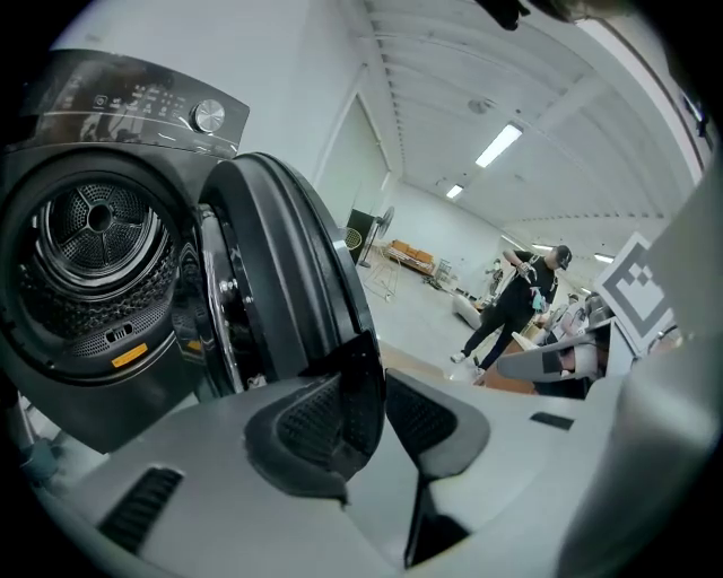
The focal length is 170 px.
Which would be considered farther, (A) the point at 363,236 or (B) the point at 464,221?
(B) the point at 464,221

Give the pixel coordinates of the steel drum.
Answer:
[97, 254]

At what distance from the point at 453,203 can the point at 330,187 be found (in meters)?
4.417

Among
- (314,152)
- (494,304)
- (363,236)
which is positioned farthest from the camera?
(363,236)

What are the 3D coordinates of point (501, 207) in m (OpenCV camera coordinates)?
(3.543, -2.104, 3.337)

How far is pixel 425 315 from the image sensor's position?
260.4 cm

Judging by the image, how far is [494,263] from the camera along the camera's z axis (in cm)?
451.5

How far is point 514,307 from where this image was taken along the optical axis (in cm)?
139.4

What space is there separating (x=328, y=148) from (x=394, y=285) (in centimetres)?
255.4

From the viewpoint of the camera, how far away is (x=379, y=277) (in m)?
3.407

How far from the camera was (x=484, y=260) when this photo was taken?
4.765m

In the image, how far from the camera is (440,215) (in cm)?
491.1

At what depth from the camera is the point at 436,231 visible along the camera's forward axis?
16.675 feet

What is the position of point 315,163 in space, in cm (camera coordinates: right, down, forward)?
(-46.7, -131.4, 148.8)

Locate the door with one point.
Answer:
[282, 261]

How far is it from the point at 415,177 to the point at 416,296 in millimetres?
4048

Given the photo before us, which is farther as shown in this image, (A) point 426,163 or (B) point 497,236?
(B) point 497,236

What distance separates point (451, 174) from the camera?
3312 millimetres

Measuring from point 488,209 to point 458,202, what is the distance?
3.285 ft
